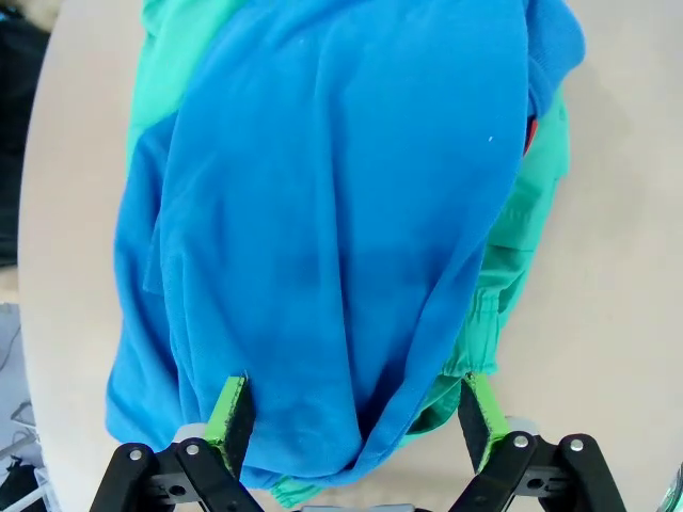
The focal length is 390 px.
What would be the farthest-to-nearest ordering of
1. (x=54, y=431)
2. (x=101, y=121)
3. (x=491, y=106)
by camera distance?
(x=54, y=431), (x=101, y=121), (x=491, y=106)

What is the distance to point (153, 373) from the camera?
179mm

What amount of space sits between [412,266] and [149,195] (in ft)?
0.461

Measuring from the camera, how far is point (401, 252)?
141mm

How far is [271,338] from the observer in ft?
0.488

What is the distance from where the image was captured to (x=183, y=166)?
0.570 ft

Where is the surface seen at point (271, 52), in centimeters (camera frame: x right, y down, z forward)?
(-3.5, -10.2, 17.1)

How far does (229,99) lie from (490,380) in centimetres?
21.0

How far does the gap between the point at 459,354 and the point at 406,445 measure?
3.46 inches

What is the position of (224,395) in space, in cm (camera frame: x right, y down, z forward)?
(-4.2, 4.8, 12.7)

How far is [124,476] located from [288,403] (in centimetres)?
7.8

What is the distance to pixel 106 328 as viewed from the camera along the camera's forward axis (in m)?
0.248

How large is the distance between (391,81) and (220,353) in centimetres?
12.8

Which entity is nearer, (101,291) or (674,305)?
(674,305)

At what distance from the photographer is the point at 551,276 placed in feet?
0.657

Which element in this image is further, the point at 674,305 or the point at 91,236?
the point at 91,236

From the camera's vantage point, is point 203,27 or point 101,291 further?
point 101,291

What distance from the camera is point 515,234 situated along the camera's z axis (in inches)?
6.67

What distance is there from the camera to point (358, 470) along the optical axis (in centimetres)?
15.2

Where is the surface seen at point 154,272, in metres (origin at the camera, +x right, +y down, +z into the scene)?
(-0.094, 0.006, 0.179)

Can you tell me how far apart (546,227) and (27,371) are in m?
0.442

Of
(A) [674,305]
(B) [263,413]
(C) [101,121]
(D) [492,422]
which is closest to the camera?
(D) [492,422]

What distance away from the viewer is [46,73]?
0.240 metres
